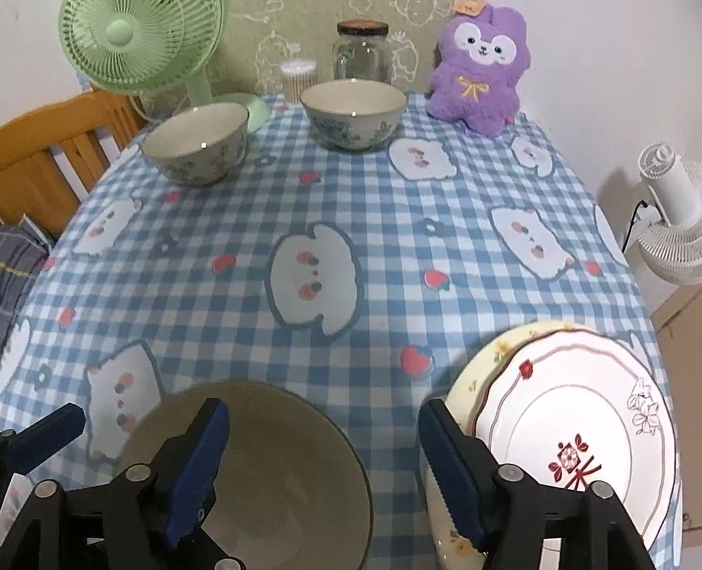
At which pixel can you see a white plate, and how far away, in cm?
(574, 434), 17.6 cm

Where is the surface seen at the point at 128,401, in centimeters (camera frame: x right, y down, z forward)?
(-17.0, 8.7, 21.0)

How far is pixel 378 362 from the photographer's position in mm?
237

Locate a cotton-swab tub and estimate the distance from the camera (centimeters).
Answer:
(298, 78), 42.9 centimeters

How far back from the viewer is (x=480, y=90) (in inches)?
15.64

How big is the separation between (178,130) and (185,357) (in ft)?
0.93

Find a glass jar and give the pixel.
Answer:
(361, 51)

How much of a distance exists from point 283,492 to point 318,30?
58.3cm

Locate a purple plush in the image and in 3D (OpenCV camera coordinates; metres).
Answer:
[477,67], at (0.179, -0.304, 0.379)

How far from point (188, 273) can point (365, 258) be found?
0.16 meters

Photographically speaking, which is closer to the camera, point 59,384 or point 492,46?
point 59,384

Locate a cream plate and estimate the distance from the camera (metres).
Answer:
(475, 373), 0.190 metres

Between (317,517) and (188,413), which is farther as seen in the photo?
(188,413)

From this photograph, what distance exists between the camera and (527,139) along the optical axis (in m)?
0.45

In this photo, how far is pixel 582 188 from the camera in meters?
0.37

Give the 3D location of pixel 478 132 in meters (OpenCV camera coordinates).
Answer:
(0.191, -0.228, 0.446)

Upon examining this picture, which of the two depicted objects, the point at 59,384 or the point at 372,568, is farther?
the point at 59,384

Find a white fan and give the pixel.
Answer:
(690, 219)

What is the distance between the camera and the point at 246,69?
1.561ft

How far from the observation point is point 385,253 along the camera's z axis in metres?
0.30

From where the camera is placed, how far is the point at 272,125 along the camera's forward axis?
438 millimetres

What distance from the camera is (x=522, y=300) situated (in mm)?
271

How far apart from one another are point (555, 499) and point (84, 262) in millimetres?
425
